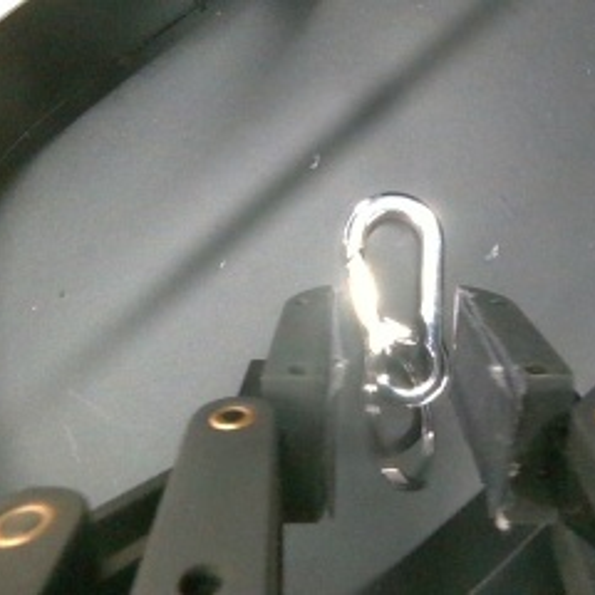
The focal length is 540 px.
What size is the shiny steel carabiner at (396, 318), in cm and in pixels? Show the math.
True size ~ 4.9 cm
Opposite edges: (392, 194), (399, 399)
Size in pixels = sqrt((399 - 392)**2 + (399 - 194)**2) = 205 px
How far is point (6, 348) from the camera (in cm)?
12.1
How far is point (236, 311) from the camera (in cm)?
12.6
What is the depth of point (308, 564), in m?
0.121
